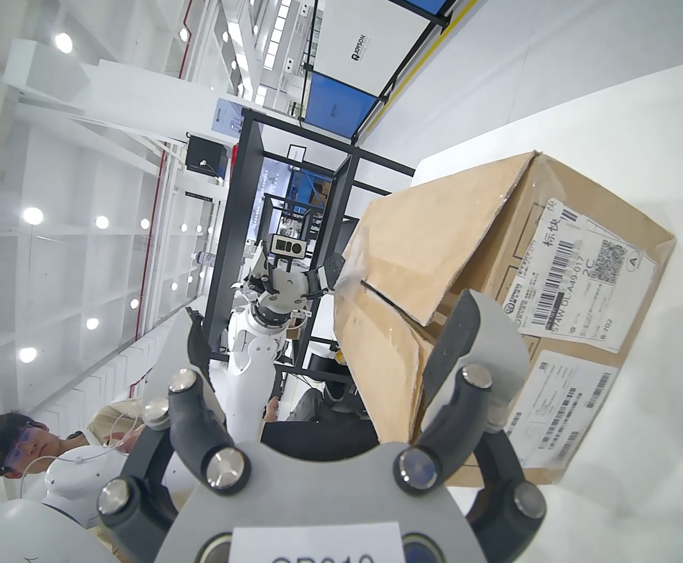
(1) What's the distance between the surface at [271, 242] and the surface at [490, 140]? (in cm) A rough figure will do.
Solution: about 40 cm
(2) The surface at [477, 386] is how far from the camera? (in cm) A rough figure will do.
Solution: about 7 cm
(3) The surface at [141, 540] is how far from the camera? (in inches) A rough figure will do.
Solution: about 2 in
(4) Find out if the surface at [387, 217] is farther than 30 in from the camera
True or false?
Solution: false
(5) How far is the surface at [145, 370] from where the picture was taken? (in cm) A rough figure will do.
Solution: about 462 cm
